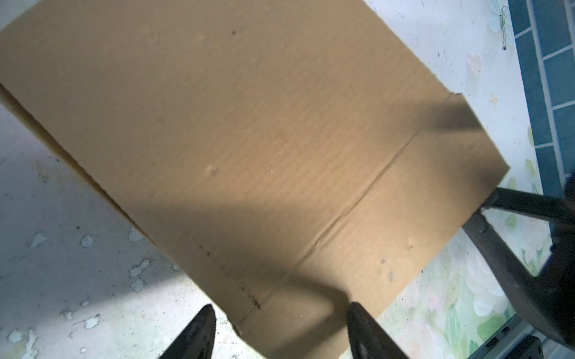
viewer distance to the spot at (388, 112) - 98 mm
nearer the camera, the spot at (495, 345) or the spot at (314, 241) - The spot at (314, 241)
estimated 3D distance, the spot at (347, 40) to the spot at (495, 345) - 438 mm
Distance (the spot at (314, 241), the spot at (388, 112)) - 69 mm
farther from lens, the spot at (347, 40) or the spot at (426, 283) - The spot at (426, 283)
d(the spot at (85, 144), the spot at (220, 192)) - 60 mm
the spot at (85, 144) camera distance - 86 mm
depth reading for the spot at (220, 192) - 89 mm
